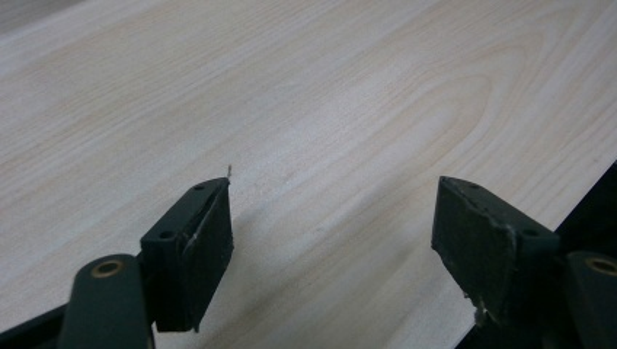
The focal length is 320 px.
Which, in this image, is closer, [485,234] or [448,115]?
[485,234]

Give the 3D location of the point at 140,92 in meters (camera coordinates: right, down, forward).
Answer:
(-0.070, -0.034, 0.131)

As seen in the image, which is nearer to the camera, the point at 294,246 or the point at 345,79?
the point at 294,246

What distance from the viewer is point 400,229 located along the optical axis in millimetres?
114

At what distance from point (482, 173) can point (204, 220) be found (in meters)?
0.108

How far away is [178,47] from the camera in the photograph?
141 mm

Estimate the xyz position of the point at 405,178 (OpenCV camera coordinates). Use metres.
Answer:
(0.038, 0.002, 0.123)

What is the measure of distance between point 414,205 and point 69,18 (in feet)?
0.571

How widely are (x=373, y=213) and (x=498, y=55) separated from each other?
0.347ft

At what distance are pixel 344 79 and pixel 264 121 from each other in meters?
0.041

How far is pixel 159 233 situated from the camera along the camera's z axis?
6.5cm

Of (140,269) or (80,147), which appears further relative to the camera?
(80,147)

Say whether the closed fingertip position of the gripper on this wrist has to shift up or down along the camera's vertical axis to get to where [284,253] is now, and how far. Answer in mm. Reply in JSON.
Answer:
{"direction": "down", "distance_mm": 21}

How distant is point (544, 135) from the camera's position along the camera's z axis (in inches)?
5.33

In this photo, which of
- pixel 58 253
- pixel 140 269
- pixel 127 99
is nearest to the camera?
pixel 140 269

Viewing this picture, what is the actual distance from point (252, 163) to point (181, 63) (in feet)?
0.193

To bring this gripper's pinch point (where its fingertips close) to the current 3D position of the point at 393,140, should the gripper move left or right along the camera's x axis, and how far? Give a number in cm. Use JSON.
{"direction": "right", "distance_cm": 2.5}

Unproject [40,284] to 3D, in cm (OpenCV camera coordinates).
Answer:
(-8.6, 3.6, 10.1)

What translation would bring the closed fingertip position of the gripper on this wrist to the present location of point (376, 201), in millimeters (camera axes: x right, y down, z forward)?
(15, 4, 6)

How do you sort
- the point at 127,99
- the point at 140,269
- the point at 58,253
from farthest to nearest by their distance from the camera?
the point at 127,99 > the point at 58,253 > the point at 140,269

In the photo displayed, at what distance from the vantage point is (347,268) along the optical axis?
0.353 ft

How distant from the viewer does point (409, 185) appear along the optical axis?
122 millimetres

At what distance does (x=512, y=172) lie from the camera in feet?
0.417

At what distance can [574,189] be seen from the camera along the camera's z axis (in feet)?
0.412

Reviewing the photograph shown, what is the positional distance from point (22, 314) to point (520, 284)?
0.451 ft

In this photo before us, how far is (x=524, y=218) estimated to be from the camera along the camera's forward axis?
68 millimetres

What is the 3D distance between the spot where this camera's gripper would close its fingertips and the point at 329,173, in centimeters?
1.1
